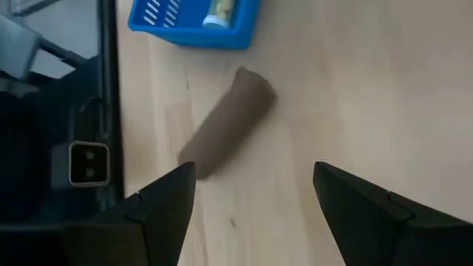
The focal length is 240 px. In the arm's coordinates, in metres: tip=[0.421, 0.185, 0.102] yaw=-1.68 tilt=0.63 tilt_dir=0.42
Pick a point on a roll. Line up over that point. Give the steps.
Roll: pixel (230, 121)
Going straight down, the gripper lands at: (291, 173)
Error right in the image ≈ -0.053 m
Error up in the image ≈ 0.047 m
Image right, in the arm's axes = (cos(yaw), sin(yaw)) = (cos(-1.68), sin(-1.68)) = (-0.109, -0.994)
Image up, in the arm's axes = (-sin(yaw), cos(yaw)) = (0.994, -0.109)
Move = error right × image right + error up × image up = -0.053 × (-0.109, -0.994) + 0.047 × (0.994, -0.109) = (0.052, 0.048) m
Goal = tip + move = (0.421, 0.185) + (0.052, 0.048) = (0.473, 0.233) m
Distance to move = √(0.052² + 0.048²) = 0.071 m
Lined up to begin with (within 0.02 m)? 0.071 ≥ 0.02, so no
